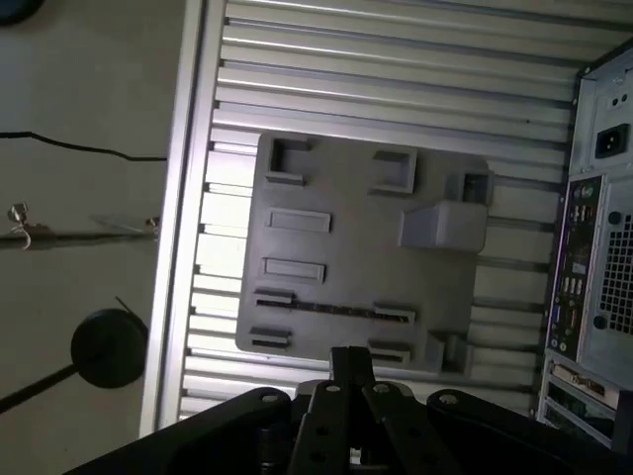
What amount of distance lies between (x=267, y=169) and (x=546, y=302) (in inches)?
11.32

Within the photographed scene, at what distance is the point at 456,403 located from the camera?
11.0 centimetres

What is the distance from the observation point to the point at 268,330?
360 mm

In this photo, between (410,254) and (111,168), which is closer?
(410,254)

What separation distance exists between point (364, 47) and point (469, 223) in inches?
8.95

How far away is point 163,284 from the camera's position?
37.1cm

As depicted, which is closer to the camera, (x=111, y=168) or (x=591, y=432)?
(x=591, y=432)

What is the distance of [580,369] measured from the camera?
0.313 m

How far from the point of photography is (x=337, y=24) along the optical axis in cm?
36.8

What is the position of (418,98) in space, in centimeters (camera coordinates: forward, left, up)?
(36.9, -9.7, 13.6)

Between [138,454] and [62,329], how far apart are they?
52.72 inches

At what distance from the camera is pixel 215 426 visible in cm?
9.6

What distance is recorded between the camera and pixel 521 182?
14.68 inches

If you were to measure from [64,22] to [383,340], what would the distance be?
4.508 ft

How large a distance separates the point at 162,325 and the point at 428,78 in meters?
0.344

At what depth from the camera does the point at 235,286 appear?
1.221ft

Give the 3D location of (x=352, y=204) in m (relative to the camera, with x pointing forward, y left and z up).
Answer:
(0.364, -0.033, 0.035)

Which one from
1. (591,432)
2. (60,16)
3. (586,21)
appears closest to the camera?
(591,432)

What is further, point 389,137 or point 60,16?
point 60,16

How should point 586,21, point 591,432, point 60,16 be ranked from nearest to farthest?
1. point 591,432
2. point 586,21
3. point 60,16

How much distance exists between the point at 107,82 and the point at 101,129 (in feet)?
0.465

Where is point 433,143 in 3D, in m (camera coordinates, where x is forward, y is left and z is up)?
(0.370, -0.111, 0.093)

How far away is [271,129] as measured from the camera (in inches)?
14.61
